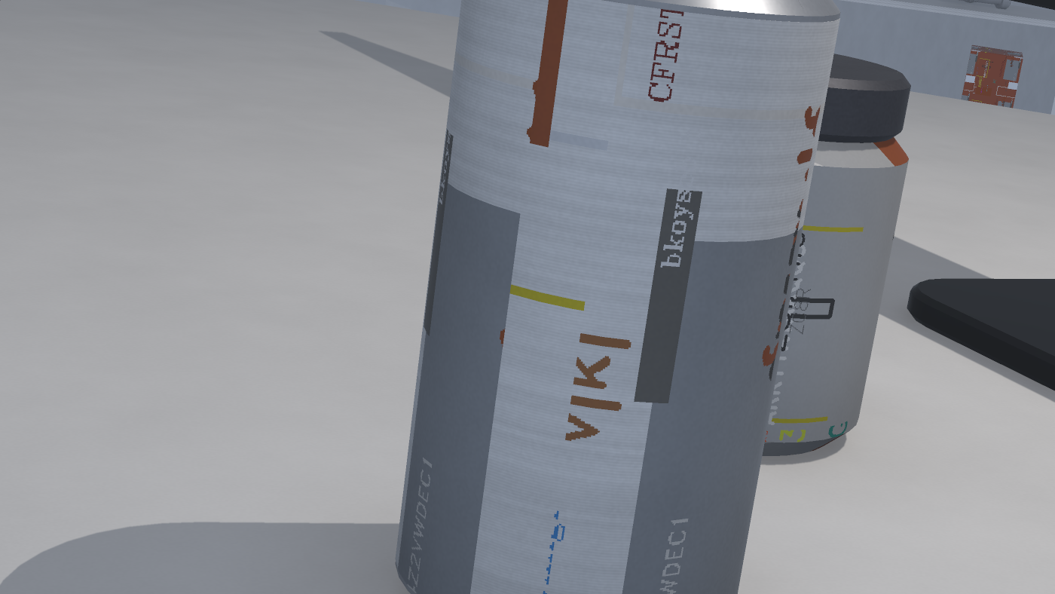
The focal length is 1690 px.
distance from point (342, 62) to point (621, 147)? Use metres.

0.709 m

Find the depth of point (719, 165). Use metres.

0.275 m

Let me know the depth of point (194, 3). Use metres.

1.133 m

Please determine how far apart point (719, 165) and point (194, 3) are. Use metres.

0.913 m

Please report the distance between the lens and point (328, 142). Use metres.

0.732 m

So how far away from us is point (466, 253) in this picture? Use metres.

0.290 m

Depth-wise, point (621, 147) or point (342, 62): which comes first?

point (621, 147)

